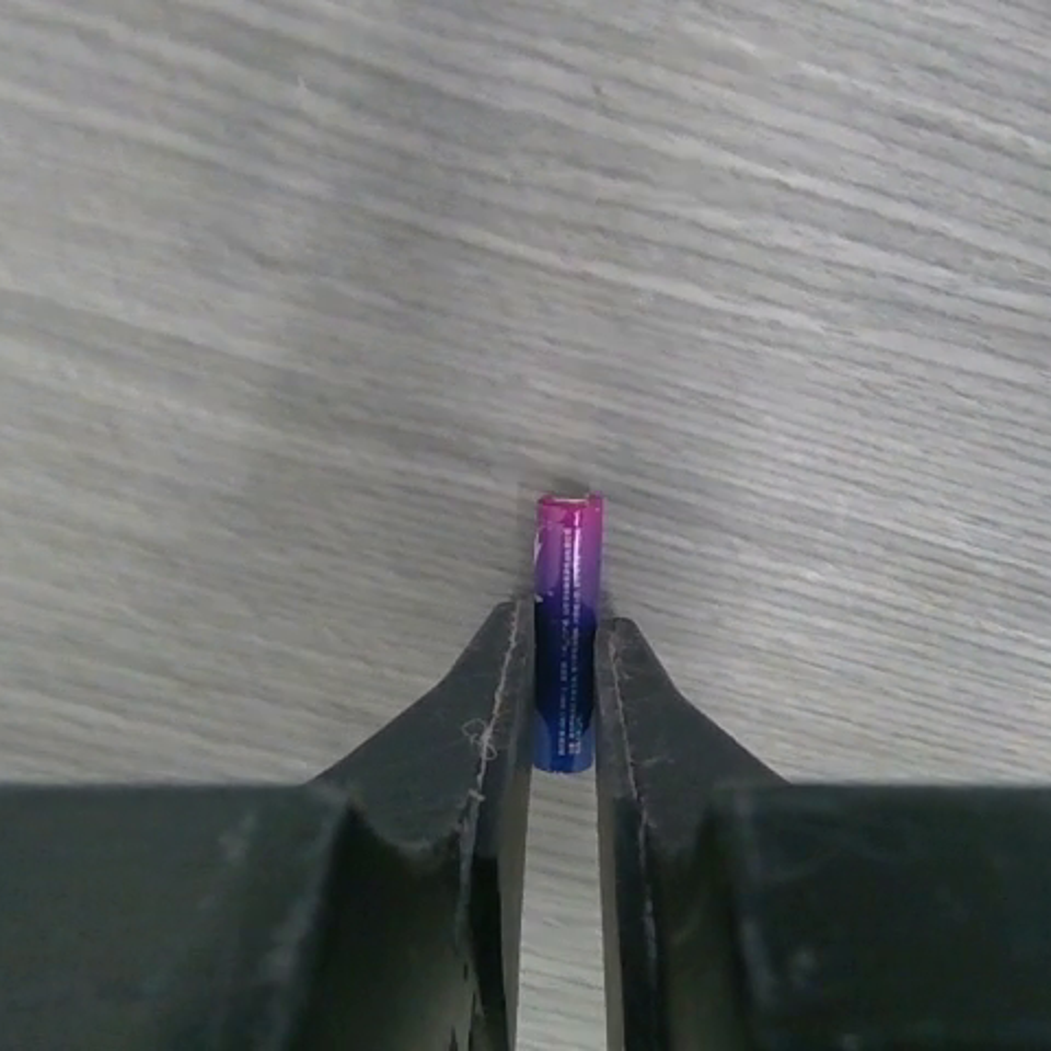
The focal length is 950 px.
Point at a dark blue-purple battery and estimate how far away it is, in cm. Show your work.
Location: (568, 546)
Endpoints: (569, 498), (569, 771)
Apparent size = 771 - 498 = 273 px
Actual size: about 4.2 cm
Depth = focal length * actual size / apparent size = 950 * 4.2 / 273 = 14.6 cm
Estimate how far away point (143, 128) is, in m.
0.135
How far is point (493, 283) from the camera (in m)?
0.143
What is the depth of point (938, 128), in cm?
14.5
